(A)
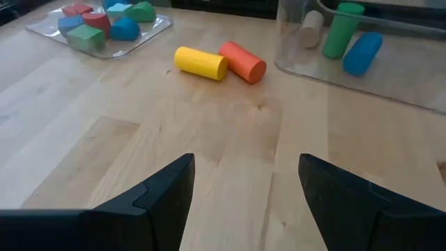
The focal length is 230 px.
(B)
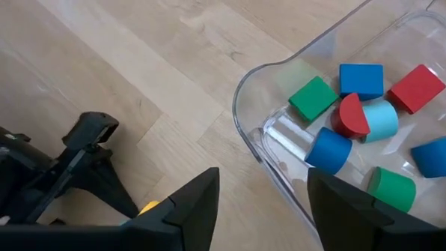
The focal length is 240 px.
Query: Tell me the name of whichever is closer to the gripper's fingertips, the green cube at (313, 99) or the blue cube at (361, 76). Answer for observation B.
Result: green cube
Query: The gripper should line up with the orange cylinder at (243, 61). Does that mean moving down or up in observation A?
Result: up
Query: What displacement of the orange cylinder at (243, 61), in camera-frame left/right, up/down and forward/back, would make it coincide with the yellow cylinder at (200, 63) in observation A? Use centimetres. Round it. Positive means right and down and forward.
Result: (-5, +0, +0)
